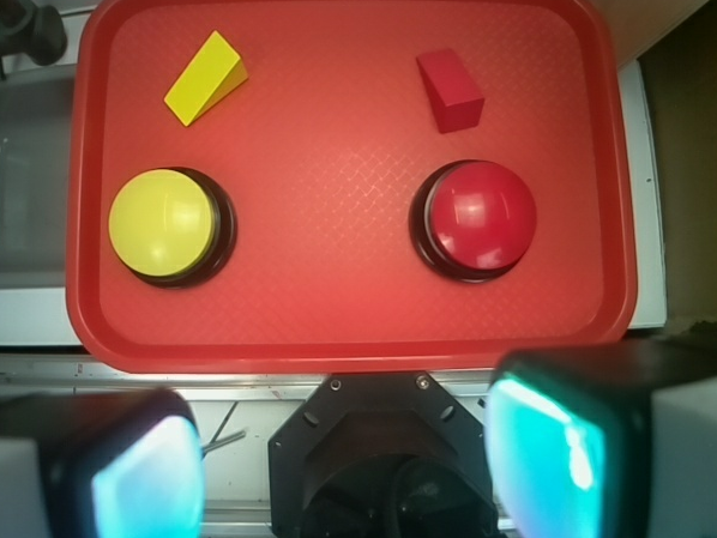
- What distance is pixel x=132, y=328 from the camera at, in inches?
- The depth is 11.2 in.
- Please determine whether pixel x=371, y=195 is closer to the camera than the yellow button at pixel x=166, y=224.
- nope
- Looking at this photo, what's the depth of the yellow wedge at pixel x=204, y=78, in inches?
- 11.1 in, roughly.
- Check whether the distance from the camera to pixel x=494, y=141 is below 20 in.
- yep
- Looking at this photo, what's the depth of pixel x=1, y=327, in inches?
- Roughly 11.7 in from the viewpoint.
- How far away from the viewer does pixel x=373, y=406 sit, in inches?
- Around 10.5 in.
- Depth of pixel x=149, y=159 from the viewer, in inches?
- Roughly 11.5 in from the viewpoint.
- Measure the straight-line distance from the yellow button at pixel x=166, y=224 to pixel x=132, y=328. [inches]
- About 3.5 in apart.
